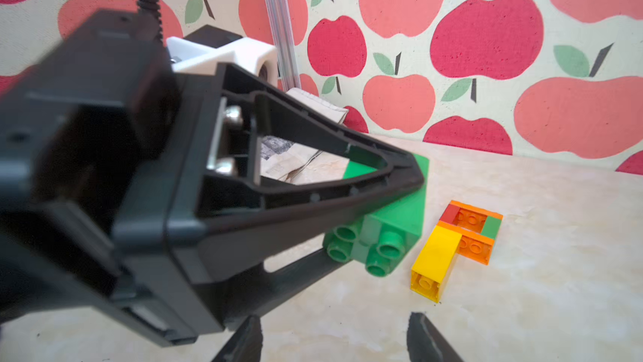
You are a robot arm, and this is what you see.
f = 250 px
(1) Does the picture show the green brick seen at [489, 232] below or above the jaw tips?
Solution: Above
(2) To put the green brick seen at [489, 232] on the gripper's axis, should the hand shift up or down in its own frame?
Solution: Down
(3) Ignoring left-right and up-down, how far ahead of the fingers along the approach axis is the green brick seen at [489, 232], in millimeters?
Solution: 187 millimeters
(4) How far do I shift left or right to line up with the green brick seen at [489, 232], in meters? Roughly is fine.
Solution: Right 0.19 meters
